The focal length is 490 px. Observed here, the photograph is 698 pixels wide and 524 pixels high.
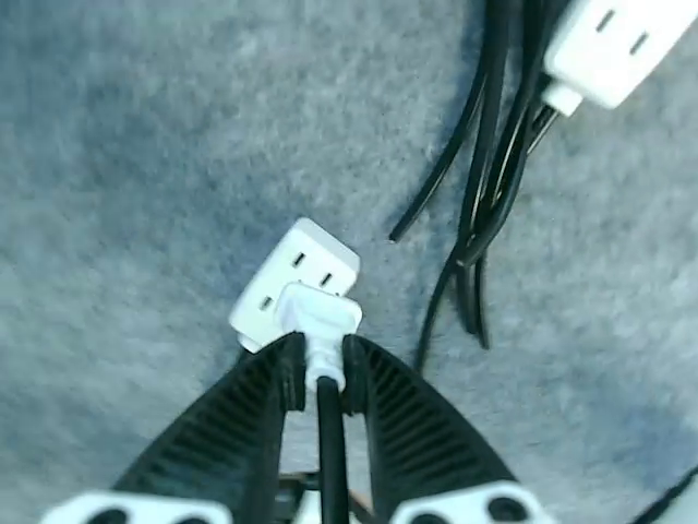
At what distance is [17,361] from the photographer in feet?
0.775

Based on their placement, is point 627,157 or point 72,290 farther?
point 72,290

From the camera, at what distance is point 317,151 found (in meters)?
0.180

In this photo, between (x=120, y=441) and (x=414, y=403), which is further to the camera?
(x=120, y=441)

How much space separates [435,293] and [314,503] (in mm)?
120

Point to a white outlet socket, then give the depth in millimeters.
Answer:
[297,273], 181 millimeters

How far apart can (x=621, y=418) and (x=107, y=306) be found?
0.732 feet

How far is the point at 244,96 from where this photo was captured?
17.5 centimetres

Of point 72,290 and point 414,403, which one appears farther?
point 72,290

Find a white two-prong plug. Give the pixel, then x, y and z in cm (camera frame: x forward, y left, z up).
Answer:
[319, 311], at (15.1, 1.4, -1.5)

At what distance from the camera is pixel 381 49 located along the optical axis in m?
0.165

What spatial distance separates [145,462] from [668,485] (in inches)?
8.58

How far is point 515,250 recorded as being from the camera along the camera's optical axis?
0.186m

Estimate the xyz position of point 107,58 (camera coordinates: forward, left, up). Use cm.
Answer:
(17.5, 9.1, 7.3)

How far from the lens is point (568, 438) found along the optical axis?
0.209 m

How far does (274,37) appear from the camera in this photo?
0.166 meters

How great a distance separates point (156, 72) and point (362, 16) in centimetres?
7.5

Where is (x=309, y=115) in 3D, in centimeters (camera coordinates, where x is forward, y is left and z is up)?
(17.5, 1.9, 5.3)

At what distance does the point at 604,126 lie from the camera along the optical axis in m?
0.167
